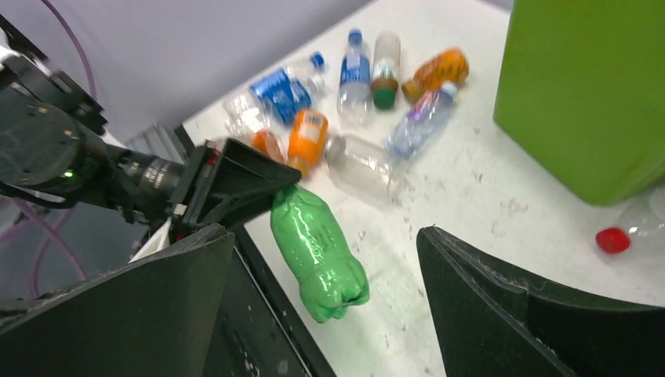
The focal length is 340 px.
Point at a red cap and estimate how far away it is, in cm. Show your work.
Location: (612, 239)
Opposite edges: (607, 229), (618, 252)
Size in the image = √((618 - 607)² + (252 - 229)²) = 25 px
Physical size ≈ 3.0 cm
Depth = focal length · physical size / size in the image = 340 · 3.0 / 25 = 40.8 cm
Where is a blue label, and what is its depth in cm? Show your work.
Location: (282, 94)
Opposite edges: (267, 108), (297, 80)
Size in the image = √((297 - 267)² + (108 - 80)²) = 41 px
Physical size ≈ 8.1 cm
Depth = focal length · physical size / size in the image = 340 · 8.1 / 41 = 67.2 cm
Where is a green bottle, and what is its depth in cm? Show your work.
Location: (328, 271)
Opposite edges: (285, 189), (345, 310)
Size in the image = √((345 - 285)² + (310 - 189)²) = 135 px
Physical size ≈ 12.8 cm
Depth = focal length · physical size / size in the image = 340 · 12.8 / 135 = 32.2 cm
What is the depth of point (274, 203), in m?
0.34
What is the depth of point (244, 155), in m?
0.33
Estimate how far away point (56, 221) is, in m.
0.69
